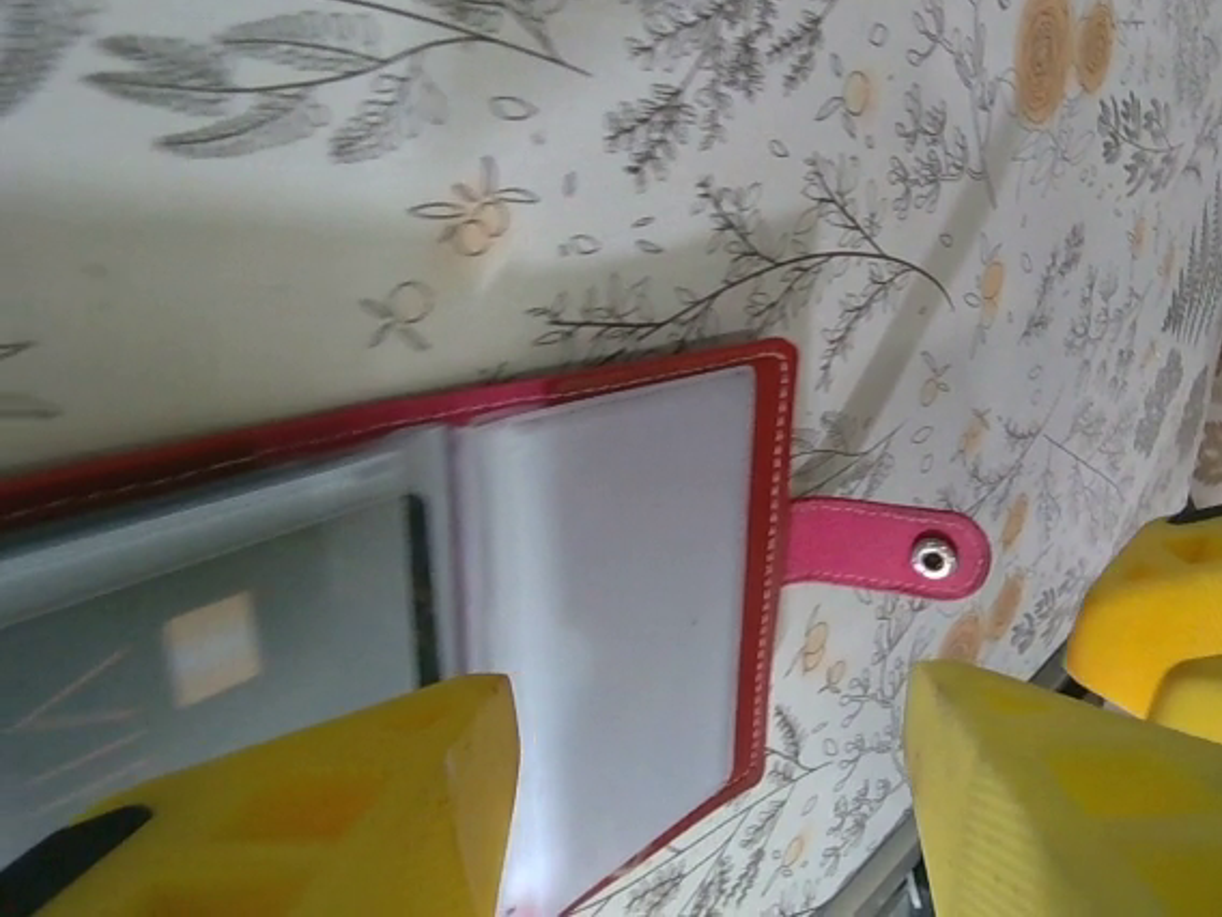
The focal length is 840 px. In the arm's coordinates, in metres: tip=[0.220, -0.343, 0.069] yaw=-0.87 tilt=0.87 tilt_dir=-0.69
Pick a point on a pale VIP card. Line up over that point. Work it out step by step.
Pale VIP card: at (211, 638)
Going straight down, the gripper lands at: (477, 579)
Error right in the picture ≈ -0.036 m
Error up in the picture ≈ 0.010 m, ignoring height (the point only appears below the landing spot because of the viewpoint)
Picture right, in the arm's axes = (cos(yaw), sin(yaw)) = (cos(-0.87), sin(-0.87)) = (0.645, -0.764)
Picture up, in the arm's axes = (-sin(yaw), cos(yaw)) = (0.764, 0.645)
Move = error right * picture right + error up * picture up = -0.036 * (0.645, -0.764) + 0.010 * (0.764, 0.645) = (-0.016, 0.034) m
New position = tip + move = (0.220, -0.343) + (-0.016, 0.034) = (0.204, -0.309) m
Distance to move = sqrt((-0.016)^2 + 0.034^2) = 0.038 m
Already lined up (within 0.02 m)? 0.038 >= 0.02, so no
